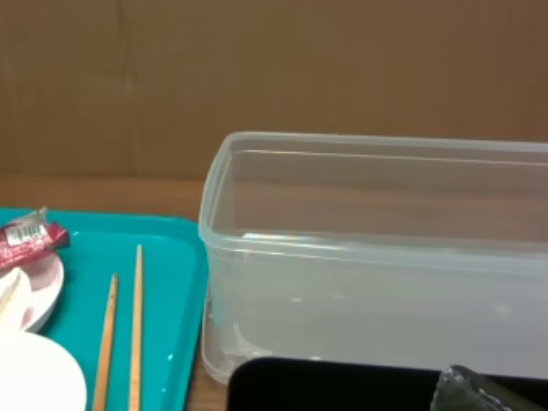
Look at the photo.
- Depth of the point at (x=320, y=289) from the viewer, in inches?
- Approximately 12.6 inches.
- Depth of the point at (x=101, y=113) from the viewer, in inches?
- Approximately 23.2 inches.
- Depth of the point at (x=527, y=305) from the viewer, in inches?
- Approximately 12.7 inches.
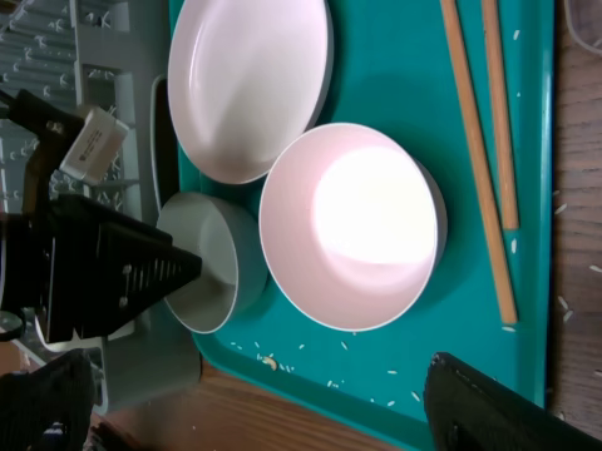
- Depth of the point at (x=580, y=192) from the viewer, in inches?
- Approximately 8.2 inches.
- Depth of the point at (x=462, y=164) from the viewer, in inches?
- Approximately 9.3 inches.
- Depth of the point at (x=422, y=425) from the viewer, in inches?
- Approximately 10.4 inches.
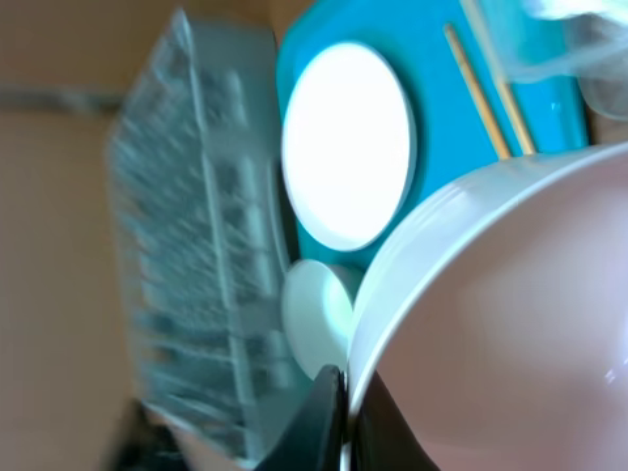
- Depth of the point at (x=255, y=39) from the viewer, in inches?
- Approximately 19.0 inches.
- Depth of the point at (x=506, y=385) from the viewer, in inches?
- Approximately 5.2 inches.
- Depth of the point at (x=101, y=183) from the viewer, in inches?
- Approximately 39.9 inches.
